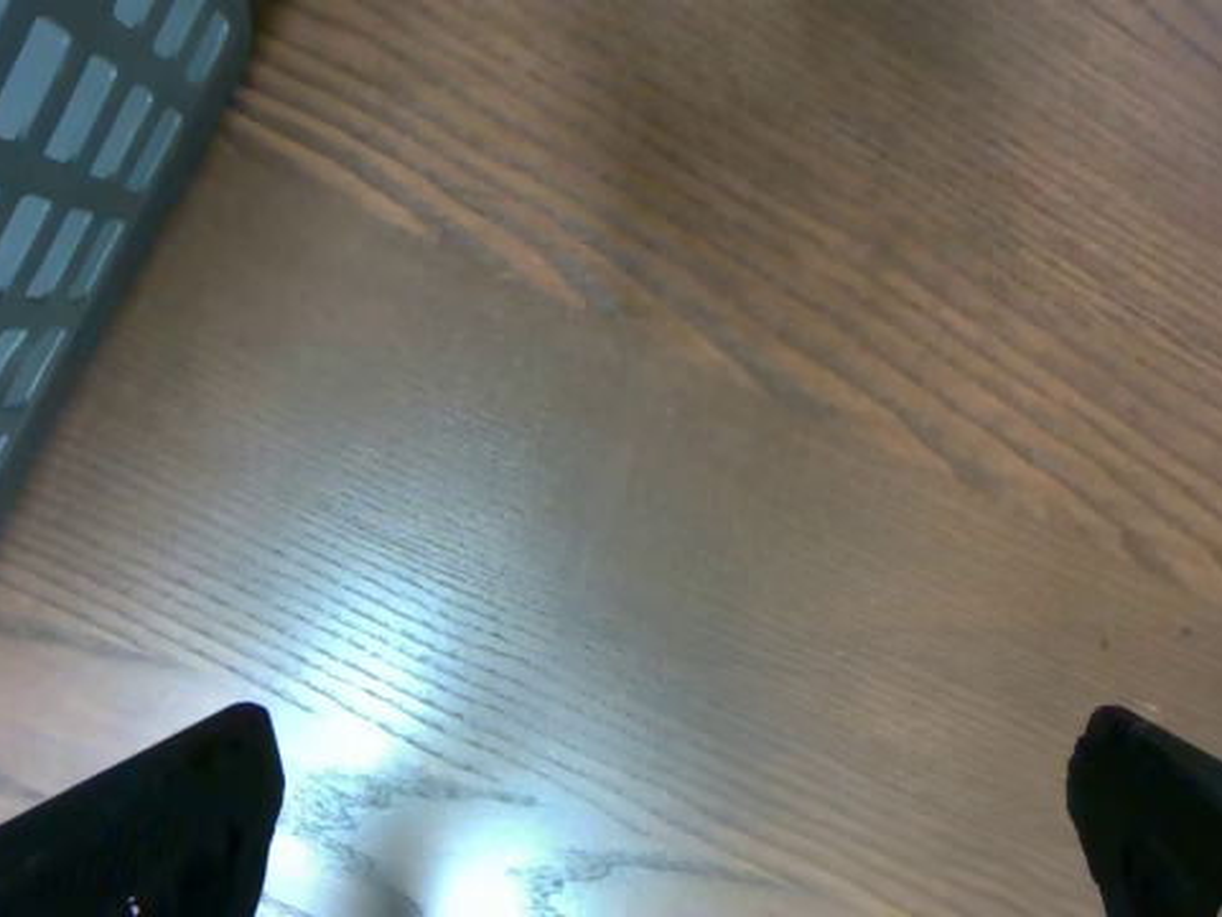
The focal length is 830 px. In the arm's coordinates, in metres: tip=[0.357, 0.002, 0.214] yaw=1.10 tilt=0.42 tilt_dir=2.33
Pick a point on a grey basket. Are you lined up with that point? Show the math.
Grey basket: at (36, 103)
Going straight down, the gripper lands at: (581, 509)
Offset right in the picture ≈ -0.126 m
Offset up in the picture ≈ 0.104 m
Picture right, in the arm's axes = (cos(yaw), sin(yaw)) = (cos(1.10), sin(1.10)) = (0.454, 0.891)
Picture up, in the arm's axes = (-sin(yaw), cos(yaw)) = (-0.891, 0.454)
Move = offset right × picture right + offset up × picture up = -0.126 × (0.454, 0.891) + 0.104 × (-0.891, 0.454) = (-0.150, -0.065) m
Target = tip + move = (0.357, 0.002) + (-0.150, -0.065) = (0.207, -0.063) m
Distance to move = √((-0.150)² + (-0.065)²) = 0.163 m
Lined up (within 0.02 m)? 0.163 ≥ 0.02, so no
